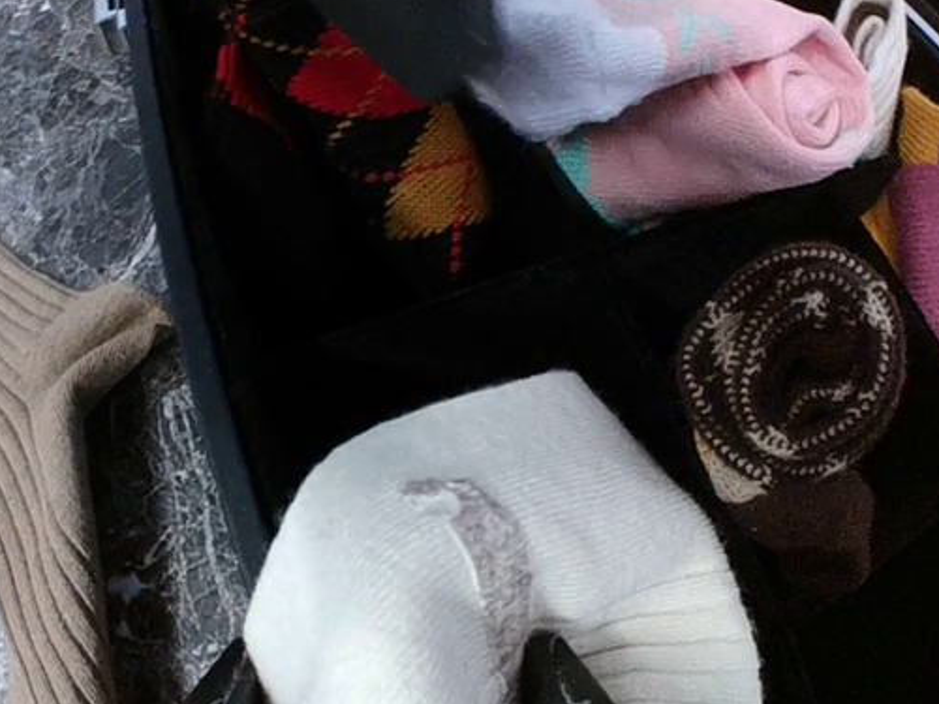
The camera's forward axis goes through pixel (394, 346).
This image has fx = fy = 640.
Identify the argyle sock and give its position relative to the camera as x, y, z in inches, using the axes x right, y down, z forward. -0.3, -2.0, 5.3
Could you estimate the x, y, z coordinates of the brown patterned roll relative to the camera? I'd like them in inches, and the axes are x right, y down, z forward. 2.4, 0.1, 3.4
